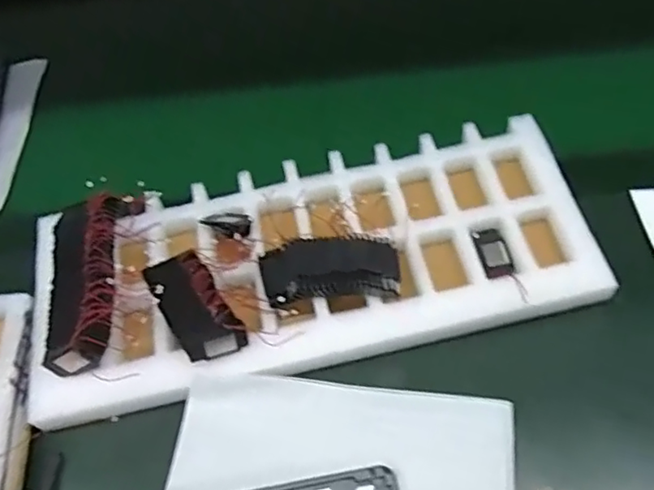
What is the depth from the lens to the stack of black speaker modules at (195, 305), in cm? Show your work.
Edge pixels: (165, 260), (225, 355)
Real size parallel to the image plane: about 7.1 cm
Size in pixels = sqrt((225 - 165)^2 + (355 - 260)^2) = 112 px
Focal length: about 600 px
Depth = focal length * real size / size in pixels = 600 * 7.1 / 112 = 38.0 cm
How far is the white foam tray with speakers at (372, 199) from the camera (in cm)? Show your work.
Edge pixels: (33, 332), (577, 206)
Real size parallel to the image plane: about 38.3 cm
Size in pixels = sqrt((577 - 33)^2 + (332 - 206)^2) = 558 px
Depth = focal length * real size / size in pixels = 600 * 38.3 / 558 = 41.2 cm
